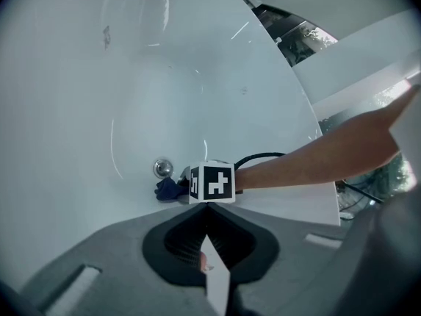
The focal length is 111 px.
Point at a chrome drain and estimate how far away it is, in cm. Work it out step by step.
Location: (163, 168)
Opposite edges: (153, 168), (173, 168)
Apparent size = 173 − 153 = 20 px
Physical size ≈ 6.8 cm
Distance = focal length × physical size ÷ apparent size = 111 × 6.8 ÷ 20 = 37.7 cm
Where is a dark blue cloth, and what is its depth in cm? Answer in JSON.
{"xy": [168, 189], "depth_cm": 29.0}
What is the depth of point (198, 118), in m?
0.510
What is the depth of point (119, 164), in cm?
28.9
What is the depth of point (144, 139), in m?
0.358
